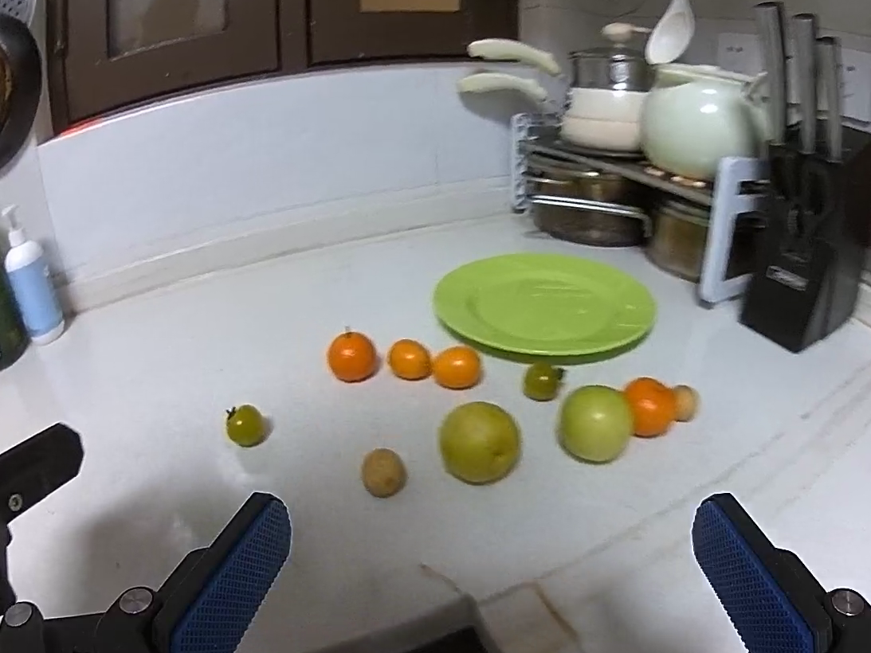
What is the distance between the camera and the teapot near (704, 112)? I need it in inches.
about 16.9 inches
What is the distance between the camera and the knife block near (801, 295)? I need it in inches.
about 16.0 inches
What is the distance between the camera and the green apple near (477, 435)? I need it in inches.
about 10.9 inches
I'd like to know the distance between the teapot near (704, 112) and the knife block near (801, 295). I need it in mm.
about 209 millimeters
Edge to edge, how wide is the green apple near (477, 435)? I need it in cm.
about 4.8 centimeters
